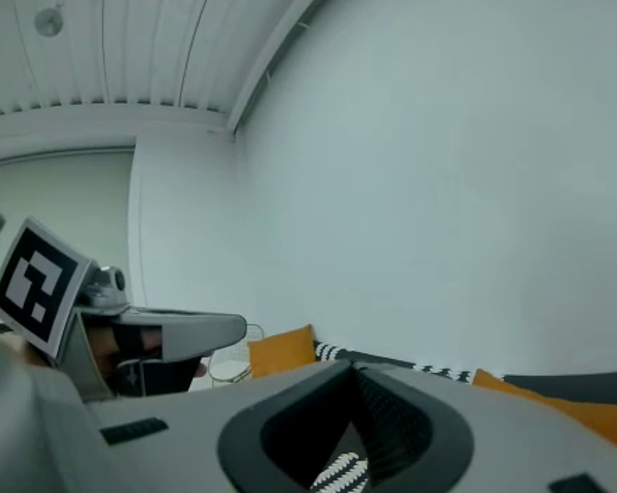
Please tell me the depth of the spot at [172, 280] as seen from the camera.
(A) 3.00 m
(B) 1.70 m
(B) 1.70 m
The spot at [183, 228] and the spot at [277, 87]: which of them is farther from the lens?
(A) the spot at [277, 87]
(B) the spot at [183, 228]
(B) the spot at [183, 228]
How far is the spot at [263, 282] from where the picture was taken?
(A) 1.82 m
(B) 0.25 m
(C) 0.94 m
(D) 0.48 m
(A) 1.82 m
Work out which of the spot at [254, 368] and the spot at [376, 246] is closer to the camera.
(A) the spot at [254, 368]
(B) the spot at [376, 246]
(B) the spot at [376, 246]
